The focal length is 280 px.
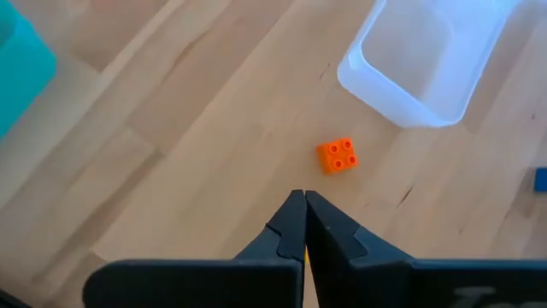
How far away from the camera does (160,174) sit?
25.9 centimetres

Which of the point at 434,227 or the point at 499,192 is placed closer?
the point at 434,227

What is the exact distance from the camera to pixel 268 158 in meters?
0.287

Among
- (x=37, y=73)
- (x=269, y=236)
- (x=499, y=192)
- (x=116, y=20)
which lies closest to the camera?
(x=269, y=236)

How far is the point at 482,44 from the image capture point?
30.6 centimetres

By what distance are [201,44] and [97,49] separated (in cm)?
9.5

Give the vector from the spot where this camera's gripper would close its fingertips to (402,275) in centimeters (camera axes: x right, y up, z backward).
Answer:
(0.6, 0.4, 7.4)

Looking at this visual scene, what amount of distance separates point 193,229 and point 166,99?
0.417 ft

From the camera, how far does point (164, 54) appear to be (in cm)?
26.9

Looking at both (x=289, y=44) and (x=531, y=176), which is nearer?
(x=289, y=44)

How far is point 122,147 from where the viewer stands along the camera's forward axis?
0.829 feet

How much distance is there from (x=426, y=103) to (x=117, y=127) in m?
0.340

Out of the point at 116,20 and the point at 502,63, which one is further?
the point at 502,63

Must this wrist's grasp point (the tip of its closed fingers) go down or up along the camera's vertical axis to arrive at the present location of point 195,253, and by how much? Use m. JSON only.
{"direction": "down", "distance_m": 0.072}

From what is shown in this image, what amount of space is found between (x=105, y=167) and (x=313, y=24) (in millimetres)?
261

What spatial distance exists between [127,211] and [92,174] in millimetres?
45

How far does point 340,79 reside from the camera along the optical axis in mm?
311

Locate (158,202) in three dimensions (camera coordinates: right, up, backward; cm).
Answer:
(-10.9, -4.2, -25.7)

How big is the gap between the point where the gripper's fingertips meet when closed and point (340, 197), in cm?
20.5

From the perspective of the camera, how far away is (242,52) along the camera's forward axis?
289 mm

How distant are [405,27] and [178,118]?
297mm

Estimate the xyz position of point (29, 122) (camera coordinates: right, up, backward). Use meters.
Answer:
(-0.212, 0.030, -0.235)

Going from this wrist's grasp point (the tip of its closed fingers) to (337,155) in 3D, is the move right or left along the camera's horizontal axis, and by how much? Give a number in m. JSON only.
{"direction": "right", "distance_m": 0.054}

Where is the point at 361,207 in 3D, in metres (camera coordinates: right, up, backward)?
(0.096, -0.056, -0.309)

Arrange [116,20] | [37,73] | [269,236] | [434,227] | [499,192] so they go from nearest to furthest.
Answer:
[269,236] < [37,73] < [116,20] < [434,227] < [499,192]

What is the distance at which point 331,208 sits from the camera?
0.088m

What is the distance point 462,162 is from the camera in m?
0.350
